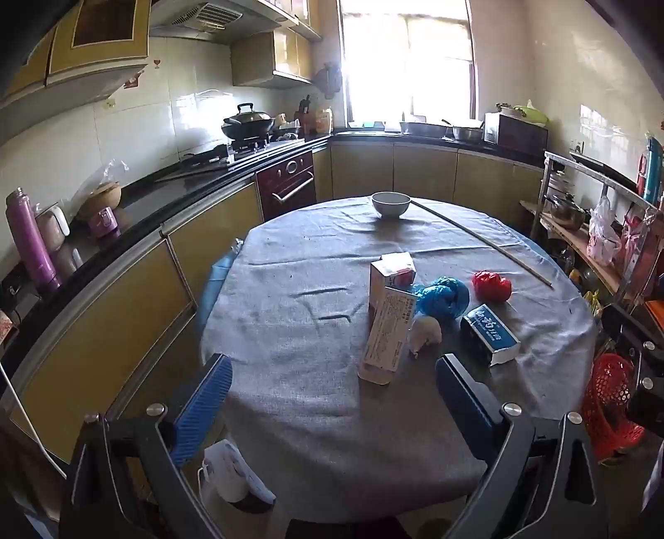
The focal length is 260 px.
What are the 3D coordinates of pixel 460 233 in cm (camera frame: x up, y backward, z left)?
(14.1, -62.5, -35.3)

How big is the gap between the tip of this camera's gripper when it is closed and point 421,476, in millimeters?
204

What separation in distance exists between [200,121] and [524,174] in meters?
2.057

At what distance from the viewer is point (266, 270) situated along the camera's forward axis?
0.527 metres

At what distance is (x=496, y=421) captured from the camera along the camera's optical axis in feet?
0.197

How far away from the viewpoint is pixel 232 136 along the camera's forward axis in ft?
3.596

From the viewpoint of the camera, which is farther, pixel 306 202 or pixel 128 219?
pixel 306 202

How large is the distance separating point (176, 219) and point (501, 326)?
0.688m

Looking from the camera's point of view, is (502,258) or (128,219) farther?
(502,258)

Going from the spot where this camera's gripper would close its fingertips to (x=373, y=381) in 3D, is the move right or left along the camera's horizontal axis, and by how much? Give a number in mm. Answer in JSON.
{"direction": "right", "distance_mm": 54}

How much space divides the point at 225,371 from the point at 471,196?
71.02 inches

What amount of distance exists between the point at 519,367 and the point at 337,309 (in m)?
0.311

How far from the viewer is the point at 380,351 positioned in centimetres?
30.6

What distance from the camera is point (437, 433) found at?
0.788 feet

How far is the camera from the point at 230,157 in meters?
0.889

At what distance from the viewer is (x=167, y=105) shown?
82.0cm

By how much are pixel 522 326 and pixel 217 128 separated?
5.598ft

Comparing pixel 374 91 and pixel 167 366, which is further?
pixel 374 91

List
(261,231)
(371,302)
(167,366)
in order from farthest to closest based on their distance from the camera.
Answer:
(261,231) → (167,366) → (371,302)

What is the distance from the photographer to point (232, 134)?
3.548ft

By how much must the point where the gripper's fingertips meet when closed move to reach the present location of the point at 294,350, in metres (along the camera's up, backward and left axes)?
(-0.061, -0.227, 0.052)

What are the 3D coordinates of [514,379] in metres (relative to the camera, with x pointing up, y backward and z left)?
(-0.135, -0.274, -0.260)

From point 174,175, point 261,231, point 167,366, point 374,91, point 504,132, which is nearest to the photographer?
point 167,366

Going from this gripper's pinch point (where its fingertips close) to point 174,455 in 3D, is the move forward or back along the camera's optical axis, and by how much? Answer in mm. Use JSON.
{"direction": "back", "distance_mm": 78}

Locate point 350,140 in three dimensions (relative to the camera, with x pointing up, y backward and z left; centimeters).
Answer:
(96.3, -150.5, -12.5)

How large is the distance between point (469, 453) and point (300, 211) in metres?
0.776

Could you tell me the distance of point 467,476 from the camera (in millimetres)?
188
